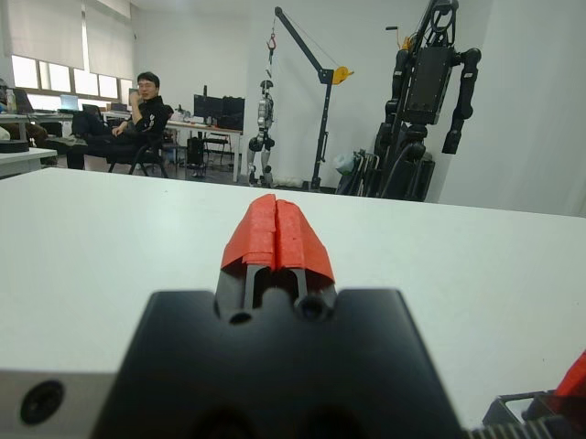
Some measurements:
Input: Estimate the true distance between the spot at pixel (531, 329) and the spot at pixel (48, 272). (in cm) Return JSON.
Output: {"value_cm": 44.8}
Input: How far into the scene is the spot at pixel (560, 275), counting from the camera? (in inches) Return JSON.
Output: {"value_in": 14.9}
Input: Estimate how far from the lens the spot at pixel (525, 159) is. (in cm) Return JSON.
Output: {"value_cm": 172.7}
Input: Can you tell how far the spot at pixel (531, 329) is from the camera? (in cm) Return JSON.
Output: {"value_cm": 25.2}
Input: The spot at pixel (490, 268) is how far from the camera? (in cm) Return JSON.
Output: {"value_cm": 37.1}
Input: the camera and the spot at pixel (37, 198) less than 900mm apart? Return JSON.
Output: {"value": true}
